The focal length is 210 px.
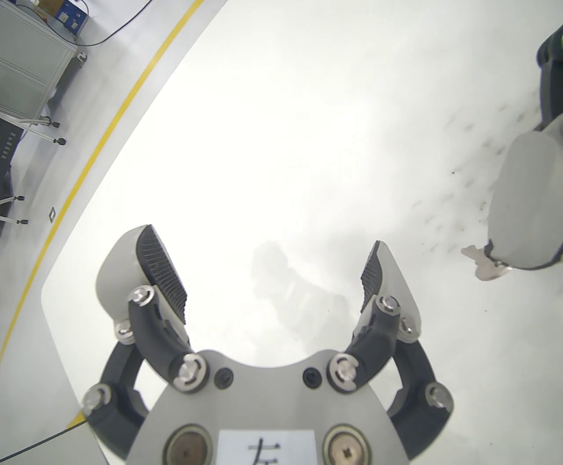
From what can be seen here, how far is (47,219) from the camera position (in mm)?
1923

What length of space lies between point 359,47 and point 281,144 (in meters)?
0.11

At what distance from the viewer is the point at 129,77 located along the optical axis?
1.59 metres

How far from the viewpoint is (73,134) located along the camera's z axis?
1.86 m

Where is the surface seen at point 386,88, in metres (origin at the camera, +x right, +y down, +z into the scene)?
(0.096, -0.123, 0.173)

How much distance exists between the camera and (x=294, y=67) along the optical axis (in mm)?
207

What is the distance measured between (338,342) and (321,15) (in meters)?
0.32

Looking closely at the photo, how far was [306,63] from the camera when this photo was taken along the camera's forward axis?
0.20m

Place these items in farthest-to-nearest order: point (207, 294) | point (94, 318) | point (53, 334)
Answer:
point (53, 334) > point (94, 318) > point (207, 294)

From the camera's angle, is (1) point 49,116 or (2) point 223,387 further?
(1) point 49,116

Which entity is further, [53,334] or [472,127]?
[53,334]

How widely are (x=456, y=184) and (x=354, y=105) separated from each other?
10.6 centimetres

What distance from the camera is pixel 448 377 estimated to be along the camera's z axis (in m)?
0.14

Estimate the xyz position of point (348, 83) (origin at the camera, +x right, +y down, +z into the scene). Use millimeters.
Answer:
(67, -135, 186)

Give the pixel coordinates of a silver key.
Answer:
(482, 263)

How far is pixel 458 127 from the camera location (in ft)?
0.50

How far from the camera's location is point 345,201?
180 millimetres

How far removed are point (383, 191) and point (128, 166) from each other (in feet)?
1.06
